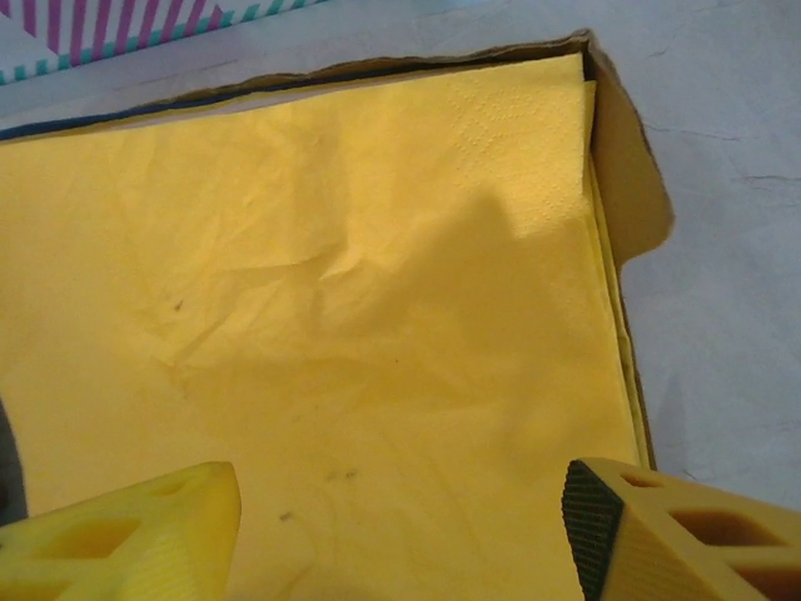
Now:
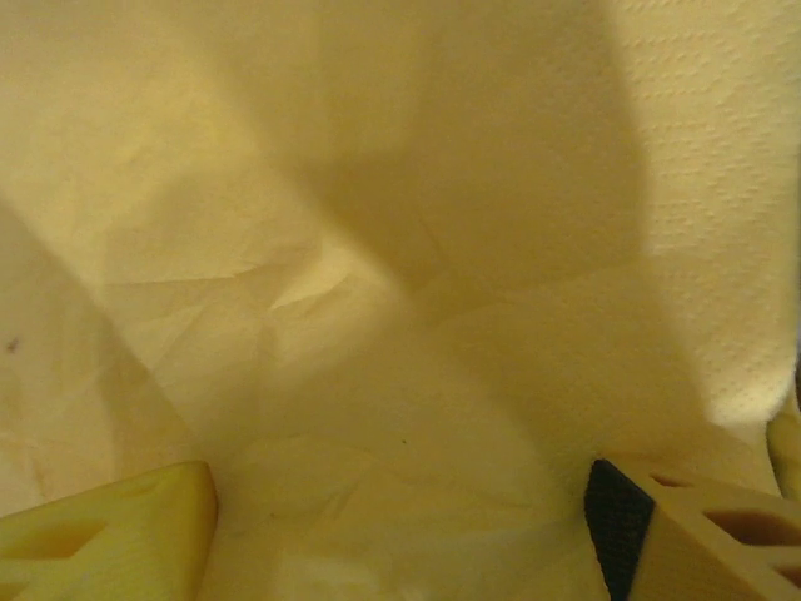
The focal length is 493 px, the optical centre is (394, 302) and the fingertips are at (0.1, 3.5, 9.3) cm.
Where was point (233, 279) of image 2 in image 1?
[299, 265]
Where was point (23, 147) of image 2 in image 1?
[195, 198]
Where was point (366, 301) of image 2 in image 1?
[371, 273]
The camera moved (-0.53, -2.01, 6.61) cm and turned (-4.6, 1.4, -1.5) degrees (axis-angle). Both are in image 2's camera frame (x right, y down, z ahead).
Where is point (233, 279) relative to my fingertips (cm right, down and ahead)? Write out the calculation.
Match in image 1: (299, 265)
Lens distortion: small
With the camera's turn undone = (299, 265) rotated by (4.6, -1.4, 1.5) degrees = (287, 222)
Shift in y = 222 - 279 = -57 px
Pixels from centre = 222 - 302 = -80 px
Depth = (focal length * move down - pixels from centre * move ahead) / shift = (493 * (-2.01) - (-80) * 6.61) / (-57) = (-990.93 - (-528.8)) / (-57) = -462.13 / (-57) = 8.1 cm
Right of the camera = (x - centre x) * depth / focal length = (233 - 394) * 8.1 / 493 = -2.6 cm
Down from the camera = (y - centre y) * depth / focal length = (279 - 302) * 8.1 / 493 = -0.4 cm
Offset = (right, down, depth) - fingertips = (-2.6, -0.4, 8.1) - (0.1, 3.5, 9.3) = (-2.7, -3.9, -1.2) cm
Between the fingers? no
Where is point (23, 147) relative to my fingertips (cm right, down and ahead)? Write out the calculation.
Match in image 1: (195, 198)
Lens distortion: small
With the camera's turn undone = (195, 198) rotated by (4.6, -1.4, 1.5) degrees = (180, 149)
Shift in x = 180 - 23 = 157 px
Pixels from centre = 180 - 394 = -214 px
Depth = (focal length * move right - pixels from centre * move ahead) / shift = (493 * (-0.53) - (-214) * 6.61) / 157 = (-261.29 - (-1414.54)) / 157 = 1153.25 / 157 = 7.3 cm
Right of the camera = (x - centre x) * depth / focal length = (23 - 394) * 7.3 / 493 = -5.5 cm
Down from the camera = (y - centre y) * depth / focal length = (147 - 302) * 7.3 / 493 = -2.3 cm
Offset = (right, down, depth) - fingertips = (-5.5, -2.3, 7.3) - (0.1, 3.5, 9.3) = (-5.6, -5.8, -2.0) cm
Between the fingers? no
